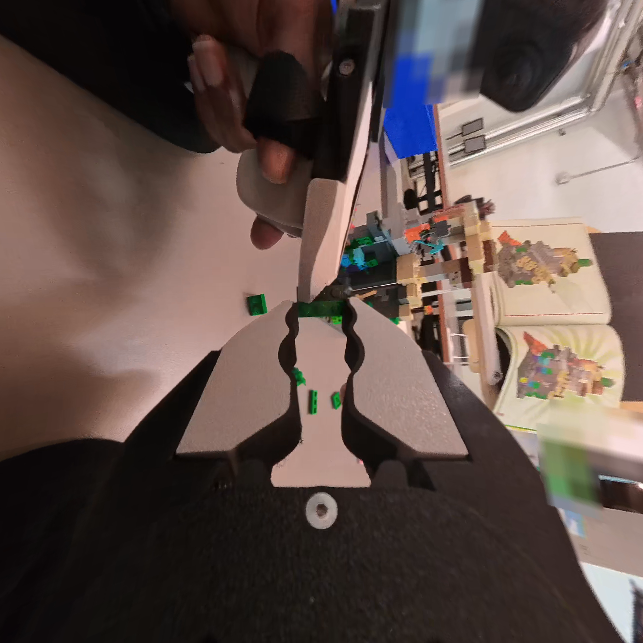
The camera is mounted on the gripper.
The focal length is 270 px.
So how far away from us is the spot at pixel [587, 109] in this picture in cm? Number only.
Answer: 380.3
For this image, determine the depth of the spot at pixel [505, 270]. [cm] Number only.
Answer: 46.9
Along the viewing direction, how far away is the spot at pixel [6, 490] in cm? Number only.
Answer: 9.1
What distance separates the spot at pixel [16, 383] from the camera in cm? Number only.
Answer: 10.6
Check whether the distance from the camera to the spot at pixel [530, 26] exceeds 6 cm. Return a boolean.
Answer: true
